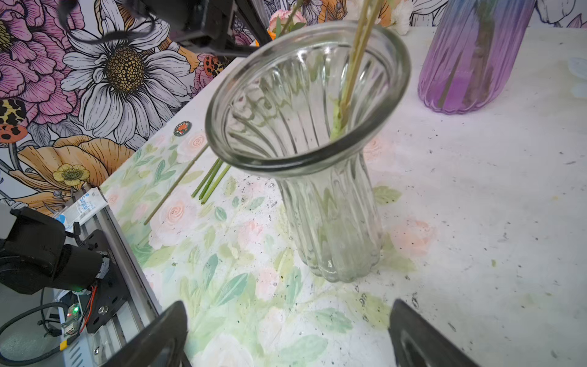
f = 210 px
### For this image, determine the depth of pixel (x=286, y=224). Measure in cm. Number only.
31

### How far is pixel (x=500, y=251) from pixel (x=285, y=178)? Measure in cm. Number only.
27

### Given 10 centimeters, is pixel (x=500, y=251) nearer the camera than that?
No.

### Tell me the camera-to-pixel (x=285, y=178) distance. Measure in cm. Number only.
8

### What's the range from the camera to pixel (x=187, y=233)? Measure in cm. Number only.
36

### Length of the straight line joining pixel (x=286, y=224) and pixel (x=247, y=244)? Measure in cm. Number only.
7

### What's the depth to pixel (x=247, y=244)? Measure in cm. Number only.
31

